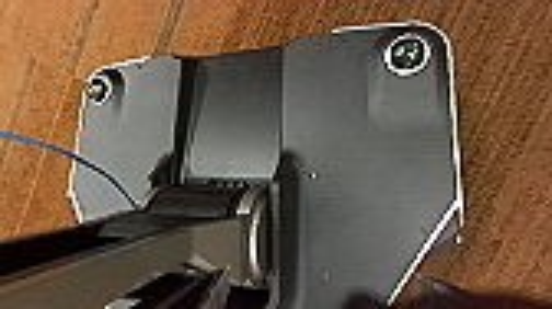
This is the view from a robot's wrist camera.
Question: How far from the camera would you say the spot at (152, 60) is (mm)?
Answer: ~542mm

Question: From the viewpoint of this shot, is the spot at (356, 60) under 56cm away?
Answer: yes

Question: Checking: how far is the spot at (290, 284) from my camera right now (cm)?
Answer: ~37.6cm

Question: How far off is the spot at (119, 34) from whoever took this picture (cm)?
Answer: ~89.6cm

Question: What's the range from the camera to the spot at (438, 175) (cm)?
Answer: ~36.3cm

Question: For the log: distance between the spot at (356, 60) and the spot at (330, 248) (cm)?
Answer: ~25.6cm

